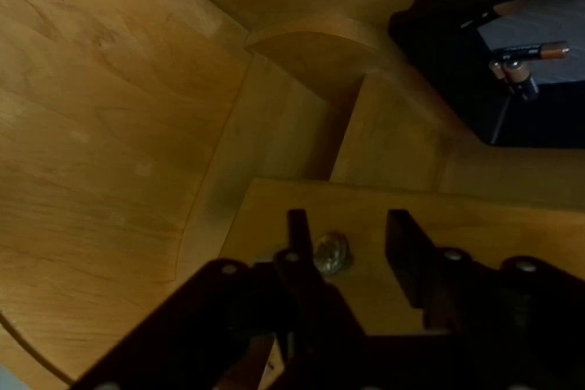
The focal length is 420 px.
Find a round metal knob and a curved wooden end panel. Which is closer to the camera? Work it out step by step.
Round metal knob: at (331, 253), depth ≈ 19.2 cm
Curved wooden end panel: at (73, 148), depth ≈ 32.7 cm
Compare the depths: 19.2 < 32.7
Closer to the camera: round metal knob
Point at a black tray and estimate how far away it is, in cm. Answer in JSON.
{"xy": [553, 115], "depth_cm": 31.6}
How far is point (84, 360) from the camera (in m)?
0.340
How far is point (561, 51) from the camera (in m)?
0.271
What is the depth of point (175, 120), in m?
0.374
